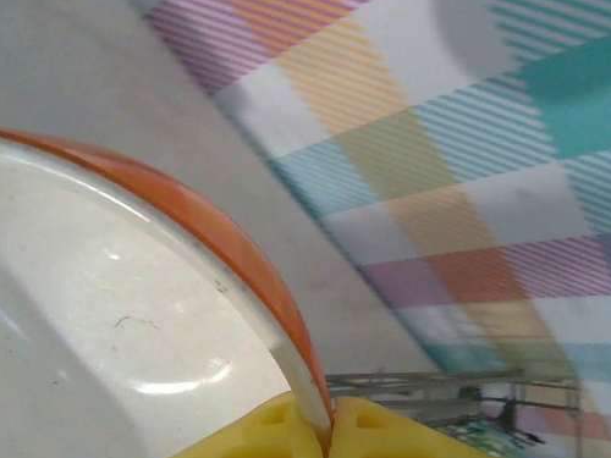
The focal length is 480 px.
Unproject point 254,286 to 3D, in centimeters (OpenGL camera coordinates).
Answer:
(-0.8, -0.9, -7.6)

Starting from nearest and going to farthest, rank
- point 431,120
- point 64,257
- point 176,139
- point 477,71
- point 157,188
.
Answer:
point 157,188, point 64,257, point 477,71, point 431,120, point 176,139

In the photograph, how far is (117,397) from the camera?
0.137m

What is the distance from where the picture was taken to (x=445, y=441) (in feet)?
0.229

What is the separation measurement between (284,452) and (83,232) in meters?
0.071

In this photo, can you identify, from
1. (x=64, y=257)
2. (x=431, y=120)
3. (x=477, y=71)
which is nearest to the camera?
(x=64, y=257)

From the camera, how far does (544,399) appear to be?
0.606 meters

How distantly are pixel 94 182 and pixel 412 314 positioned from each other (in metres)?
0.592

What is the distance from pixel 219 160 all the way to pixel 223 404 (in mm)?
351

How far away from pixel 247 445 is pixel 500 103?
340 millimetres

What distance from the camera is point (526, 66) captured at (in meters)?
0.320

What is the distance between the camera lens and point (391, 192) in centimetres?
47.0

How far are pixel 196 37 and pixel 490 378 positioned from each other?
566mm

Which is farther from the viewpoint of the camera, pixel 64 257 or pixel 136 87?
pixel 136 87

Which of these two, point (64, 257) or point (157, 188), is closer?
point (157, 188)

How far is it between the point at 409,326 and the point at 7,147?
0.626 m

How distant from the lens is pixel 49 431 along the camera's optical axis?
5.33 inches

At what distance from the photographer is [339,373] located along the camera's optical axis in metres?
0.522

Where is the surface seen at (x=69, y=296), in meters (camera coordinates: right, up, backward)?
(-0.061, -0.017, -0.126)

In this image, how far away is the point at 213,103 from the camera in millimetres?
459

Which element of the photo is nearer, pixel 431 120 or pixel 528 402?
pixel 431 120

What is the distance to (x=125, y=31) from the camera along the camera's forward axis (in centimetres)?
40.8

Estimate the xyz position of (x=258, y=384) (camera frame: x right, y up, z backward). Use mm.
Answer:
(-11, -38, -115)
